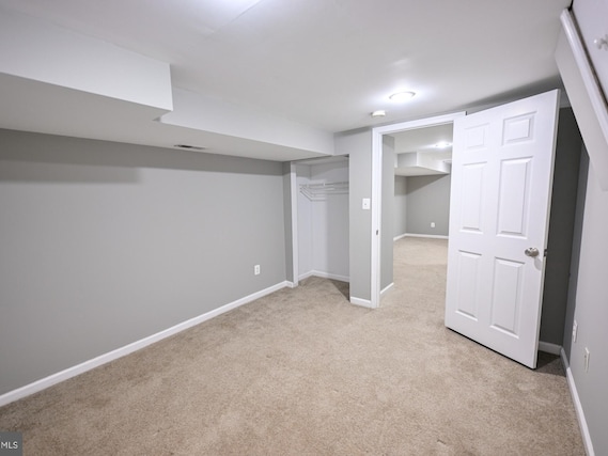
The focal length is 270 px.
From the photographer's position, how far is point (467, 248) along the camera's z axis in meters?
2.51

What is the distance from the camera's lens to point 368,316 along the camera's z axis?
3085mm

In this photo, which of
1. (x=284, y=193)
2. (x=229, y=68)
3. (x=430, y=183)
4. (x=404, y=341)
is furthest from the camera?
(x=430, y=183)

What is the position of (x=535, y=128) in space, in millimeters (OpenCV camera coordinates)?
(1628, -702, 2004)

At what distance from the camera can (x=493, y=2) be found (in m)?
1.15

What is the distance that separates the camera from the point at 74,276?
2.02 metres

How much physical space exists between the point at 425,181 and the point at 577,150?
621cm

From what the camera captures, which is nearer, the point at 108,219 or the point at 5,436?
the point at 5,436

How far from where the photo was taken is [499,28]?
1.33m

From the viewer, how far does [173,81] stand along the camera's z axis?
1.74 metres

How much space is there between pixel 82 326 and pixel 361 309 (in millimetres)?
2749

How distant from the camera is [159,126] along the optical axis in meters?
1.79

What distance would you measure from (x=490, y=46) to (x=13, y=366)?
11.8 feet

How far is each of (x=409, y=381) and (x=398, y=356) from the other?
325mm

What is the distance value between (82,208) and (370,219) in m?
2.76

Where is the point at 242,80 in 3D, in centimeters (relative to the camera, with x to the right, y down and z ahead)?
(-42, -97, 177)

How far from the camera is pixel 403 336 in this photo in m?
2.65

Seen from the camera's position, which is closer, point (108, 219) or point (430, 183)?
point (108, 219)

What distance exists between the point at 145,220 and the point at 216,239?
81cm

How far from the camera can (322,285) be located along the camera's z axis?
4121mm

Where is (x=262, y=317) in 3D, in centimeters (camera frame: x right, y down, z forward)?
(-49, 102, 305)

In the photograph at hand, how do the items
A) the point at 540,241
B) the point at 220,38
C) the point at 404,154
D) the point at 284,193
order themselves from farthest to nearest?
the point at 404,154
the point at 284,193
the point at 540,241
the point at 220,38

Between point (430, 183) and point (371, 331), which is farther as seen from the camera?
point (430, 183)
